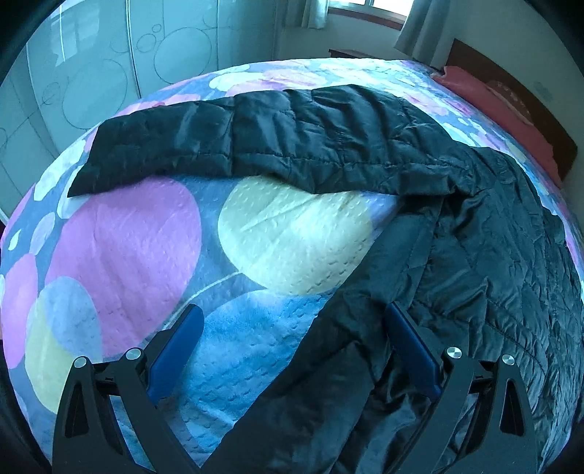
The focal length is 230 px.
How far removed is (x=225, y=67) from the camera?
1.443 meters

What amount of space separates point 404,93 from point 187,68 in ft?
5.564

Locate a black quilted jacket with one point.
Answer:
(492, 263)

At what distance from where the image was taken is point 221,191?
153 millimetres

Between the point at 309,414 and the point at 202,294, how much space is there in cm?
8.3

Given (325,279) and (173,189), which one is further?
(173,189)

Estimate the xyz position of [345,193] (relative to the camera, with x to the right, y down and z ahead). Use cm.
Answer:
(4.0, -3.8, 16.4)

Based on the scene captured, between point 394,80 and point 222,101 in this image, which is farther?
point 394,80

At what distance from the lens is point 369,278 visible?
110mm

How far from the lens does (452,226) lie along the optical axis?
138mm

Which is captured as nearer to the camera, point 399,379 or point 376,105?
point 399,379

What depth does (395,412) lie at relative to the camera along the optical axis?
7.3 cm

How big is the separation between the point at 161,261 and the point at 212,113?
143mm

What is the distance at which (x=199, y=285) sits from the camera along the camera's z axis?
117mm

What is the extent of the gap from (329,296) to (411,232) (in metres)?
0.067

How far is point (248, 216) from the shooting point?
0.144m

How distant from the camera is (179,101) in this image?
0.230 meters

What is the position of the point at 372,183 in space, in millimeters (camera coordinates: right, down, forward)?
(59, -45, 156)
